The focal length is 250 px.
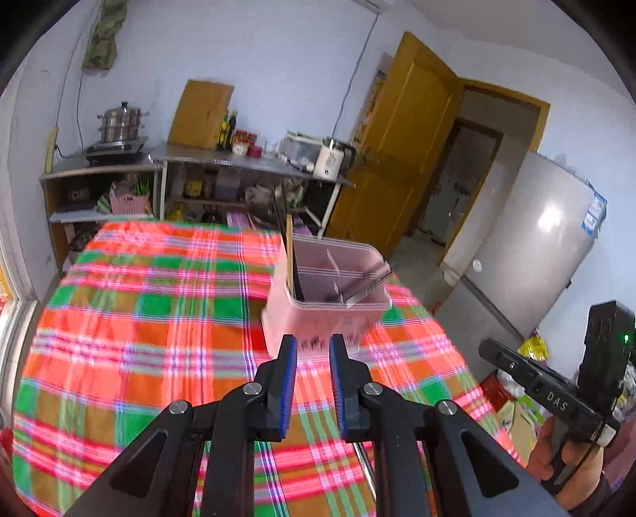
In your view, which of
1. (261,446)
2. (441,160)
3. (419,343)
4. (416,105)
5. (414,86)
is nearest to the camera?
(261,446)

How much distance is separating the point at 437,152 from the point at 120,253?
2.188m

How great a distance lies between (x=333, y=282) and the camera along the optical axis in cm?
31.7

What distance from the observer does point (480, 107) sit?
200.6cm

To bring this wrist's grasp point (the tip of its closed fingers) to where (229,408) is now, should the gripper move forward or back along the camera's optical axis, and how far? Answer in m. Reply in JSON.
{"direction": "back", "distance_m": 0.063}

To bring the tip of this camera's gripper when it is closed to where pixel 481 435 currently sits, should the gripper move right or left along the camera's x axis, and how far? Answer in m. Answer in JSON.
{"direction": "right", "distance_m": 0.050}

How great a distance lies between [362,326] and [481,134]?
362.4 cm

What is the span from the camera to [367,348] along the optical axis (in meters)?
0.390

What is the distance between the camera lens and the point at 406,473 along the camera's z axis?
0.142 ft

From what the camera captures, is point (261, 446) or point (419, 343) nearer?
point (261, 446)

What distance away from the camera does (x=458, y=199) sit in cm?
352.3

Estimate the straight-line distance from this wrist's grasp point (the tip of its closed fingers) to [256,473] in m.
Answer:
0.187

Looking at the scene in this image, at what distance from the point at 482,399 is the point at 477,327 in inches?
32.11

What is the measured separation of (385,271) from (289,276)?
0.148m

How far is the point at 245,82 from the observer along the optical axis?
1.137 m

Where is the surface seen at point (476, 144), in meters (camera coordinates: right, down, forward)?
(2.259, -1.873, 2.503)

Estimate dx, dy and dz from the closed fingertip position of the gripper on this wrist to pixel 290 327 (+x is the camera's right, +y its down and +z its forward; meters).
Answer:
(-0.029, 0.023, 0.156)

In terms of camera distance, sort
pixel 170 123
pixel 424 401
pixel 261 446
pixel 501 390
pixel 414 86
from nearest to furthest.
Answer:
pixel 261 446 < pixel 424 401 < pixel 501 390 < pixel 170 123 < pixel 414 86

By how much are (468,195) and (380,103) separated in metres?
3.030

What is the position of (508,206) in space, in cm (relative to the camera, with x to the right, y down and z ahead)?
(91.5, -33.8, 84.8)

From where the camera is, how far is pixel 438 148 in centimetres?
165.8

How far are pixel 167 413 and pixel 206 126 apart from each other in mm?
1608

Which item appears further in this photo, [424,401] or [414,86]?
[414,86]

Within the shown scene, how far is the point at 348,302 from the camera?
0.309 metres

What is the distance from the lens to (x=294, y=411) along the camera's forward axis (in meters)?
0.265

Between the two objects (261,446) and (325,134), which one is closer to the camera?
(261,446)

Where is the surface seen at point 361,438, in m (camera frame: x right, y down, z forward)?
(0.015, 0.053, 0.067)
